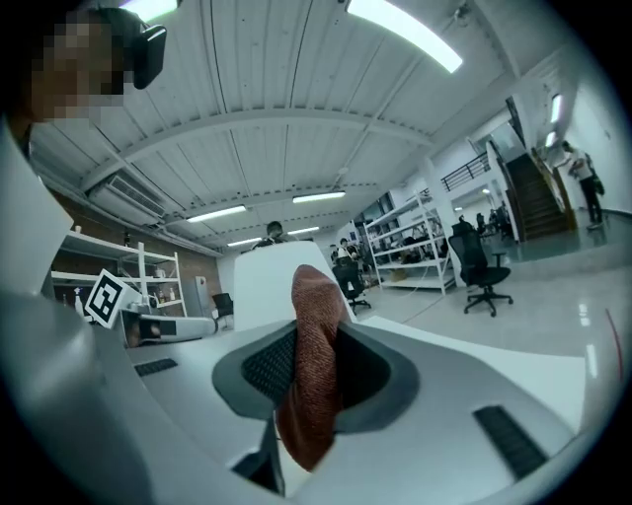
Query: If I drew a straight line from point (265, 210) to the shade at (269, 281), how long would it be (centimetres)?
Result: 409.0 cm
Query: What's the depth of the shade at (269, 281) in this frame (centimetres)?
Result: 17.3 cm
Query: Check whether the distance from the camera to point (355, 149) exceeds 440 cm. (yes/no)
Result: No
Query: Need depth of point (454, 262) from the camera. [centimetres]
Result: 219.3 cm
